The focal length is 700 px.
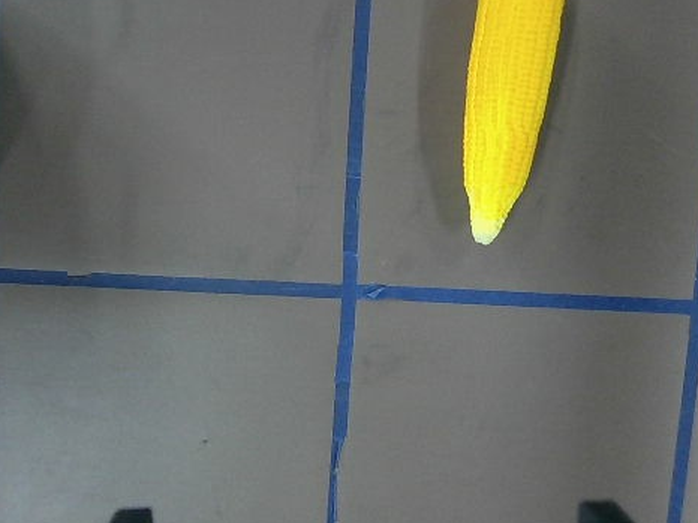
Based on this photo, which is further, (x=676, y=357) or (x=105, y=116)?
(x=676, y=357)

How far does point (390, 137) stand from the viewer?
45.6 cm

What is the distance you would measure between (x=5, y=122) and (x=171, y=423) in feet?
0.747

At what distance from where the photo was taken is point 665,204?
470 mm

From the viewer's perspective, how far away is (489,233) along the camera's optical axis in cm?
43.9

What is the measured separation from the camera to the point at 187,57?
444 mm

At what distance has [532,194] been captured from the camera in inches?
18.29

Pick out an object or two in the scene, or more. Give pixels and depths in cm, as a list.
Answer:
- corn [514, 72]: 41.1 cm

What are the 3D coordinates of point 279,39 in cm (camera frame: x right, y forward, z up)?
(-4.5, 44.6, 14.2)

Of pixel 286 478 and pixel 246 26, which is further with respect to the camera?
pixel 286 478

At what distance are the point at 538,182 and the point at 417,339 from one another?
131 mm

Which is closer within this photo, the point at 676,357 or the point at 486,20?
the point at 486,20

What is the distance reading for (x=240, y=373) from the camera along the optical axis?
467 millimetres

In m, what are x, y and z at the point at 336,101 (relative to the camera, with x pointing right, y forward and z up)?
(-0.008, 0.452, 0.104)

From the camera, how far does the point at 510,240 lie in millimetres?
467

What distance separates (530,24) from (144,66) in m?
0.239

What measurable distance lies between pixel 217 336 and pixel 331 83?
0.183 meters

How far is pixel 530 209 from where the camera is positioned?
1.528 feet
